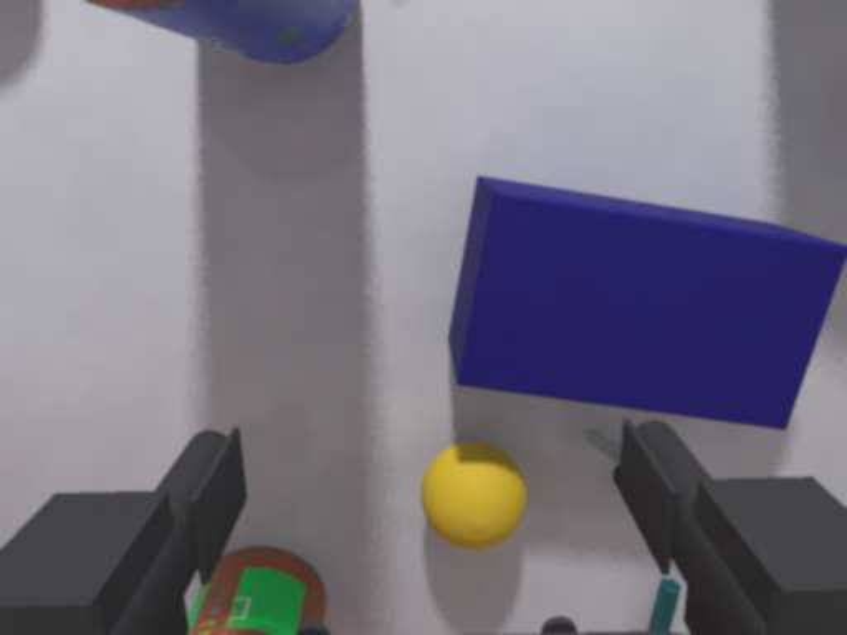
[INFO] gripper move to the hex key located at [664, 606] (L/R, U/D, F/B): 101 millimetres to the right, then 119 millimetres down, then 89 millimetres forward.
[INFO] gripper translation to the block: 63 millimetres to the right, then 26 millimetres up, then 48 millimetres forward.
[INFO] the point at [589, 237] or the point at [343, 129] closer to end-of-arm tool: The point at [589, 237].
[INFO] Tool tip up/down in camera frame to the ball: Down.
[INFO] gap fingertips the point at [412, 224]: 103 millimetres.
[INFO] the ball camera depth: 234 millimetres.
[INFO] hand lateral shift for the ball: 16 millimetres to the right.
